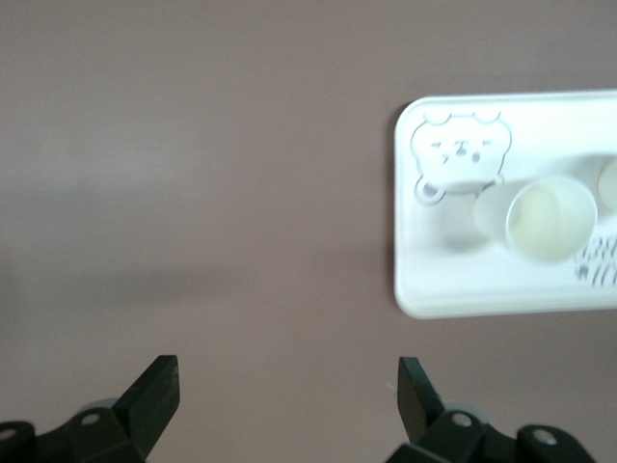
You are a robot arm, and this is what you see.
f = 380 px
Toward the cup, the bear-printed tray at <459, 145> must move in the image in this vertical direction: down.
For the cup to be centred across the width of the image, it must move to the left.
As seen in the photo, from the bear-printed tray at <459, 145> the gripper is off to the left.
